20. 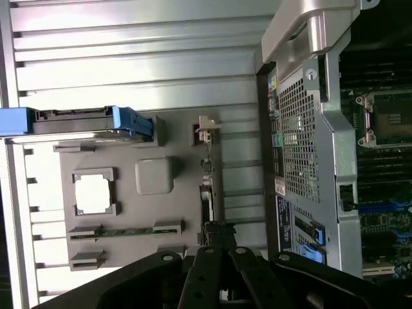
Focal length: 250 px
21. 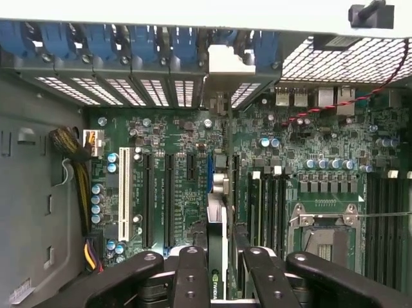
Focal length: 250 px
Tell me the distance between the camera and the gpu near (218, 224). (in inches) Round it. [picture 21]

5 inches

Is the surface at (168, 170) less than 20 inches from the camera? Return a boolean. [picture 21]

true

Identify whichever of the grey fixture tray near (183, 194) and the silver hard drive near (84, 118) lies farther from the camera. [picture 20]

the grey fixture tray

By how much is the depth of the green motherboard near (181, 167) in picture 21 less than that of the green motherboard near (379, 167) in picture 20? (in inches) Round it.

4 inches

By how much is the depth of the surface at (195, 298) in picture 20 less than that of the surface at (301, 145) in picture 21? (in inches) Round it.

7 inches

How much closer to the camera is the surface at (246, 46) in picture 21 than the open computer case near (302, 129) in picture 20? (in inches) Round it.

4 inches

